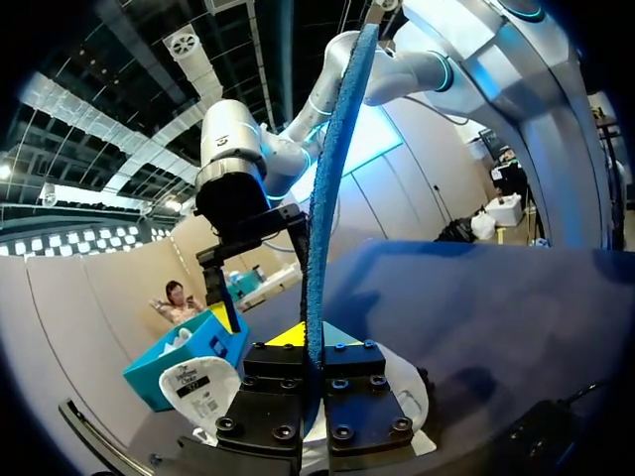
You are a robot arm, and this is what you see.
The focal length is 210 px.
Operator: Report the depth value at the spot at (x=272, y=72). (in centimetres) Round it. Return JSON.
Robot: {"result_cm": 355}
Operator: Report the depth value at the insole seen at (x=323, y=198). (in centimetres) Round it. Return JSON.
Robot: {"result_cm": 7}
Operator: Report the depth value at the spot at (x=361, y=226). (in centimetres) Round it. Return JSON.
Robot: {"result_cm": 221}
